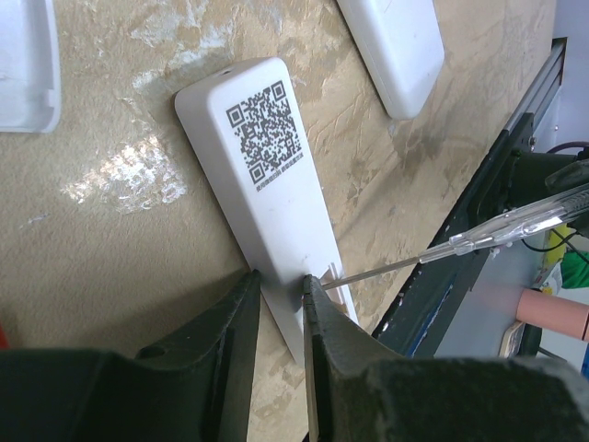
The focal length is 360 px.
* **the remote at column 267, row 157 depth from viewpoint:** 0.118 metres
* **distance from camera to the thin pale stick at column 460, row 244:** 0.148 metres
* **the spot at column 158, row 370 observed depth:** 0.044 metres
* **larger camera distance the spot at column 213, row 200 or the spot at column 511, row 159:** the spot at column 511, row 159
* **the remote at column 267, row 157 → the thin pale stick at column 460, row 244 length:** 0.088 metres
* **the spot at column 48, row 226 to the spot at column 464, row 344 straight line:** 0.455 metres
